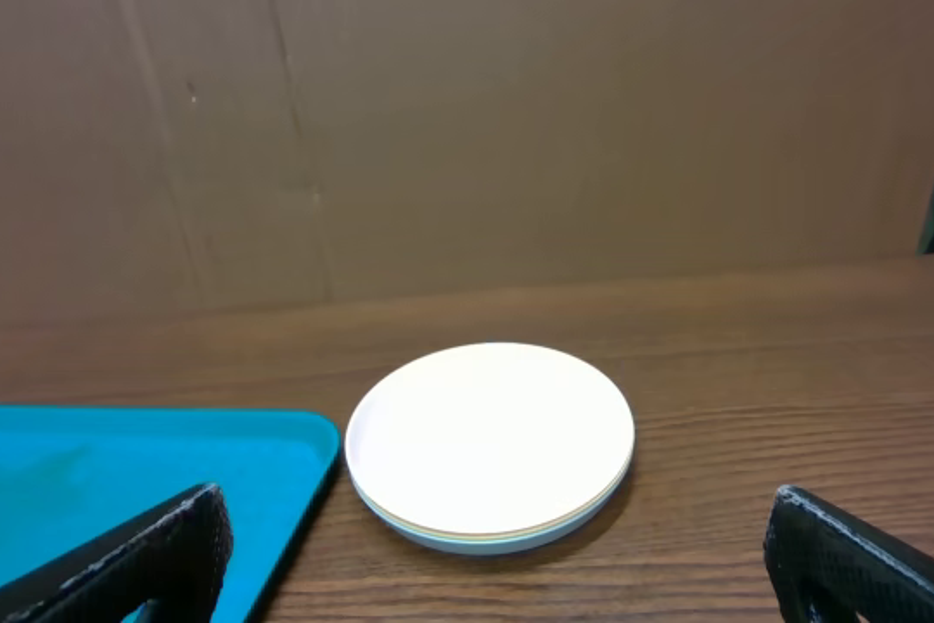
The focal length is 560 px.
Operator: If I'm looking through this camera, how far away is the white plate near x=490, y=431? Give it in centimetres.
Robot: 38.9 centimetres.
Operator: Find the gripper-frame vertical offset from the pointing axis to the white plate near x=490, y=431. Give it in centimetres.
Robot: 16.7 centimetres down.
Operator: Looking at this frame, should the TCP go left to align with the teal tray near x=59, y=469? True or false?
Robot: True.
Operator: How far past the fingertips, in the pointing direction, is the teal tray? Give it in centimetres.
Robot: 24.2 centimetres.
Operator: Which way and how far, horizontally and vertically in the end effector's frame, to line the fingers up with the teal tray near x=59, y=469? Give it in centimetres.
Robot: 31.5 centimetres left, 20.0 centimetres down.
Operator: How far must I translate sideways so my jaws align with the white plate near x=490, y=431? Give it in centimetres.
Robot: 0.5 centimetres left.
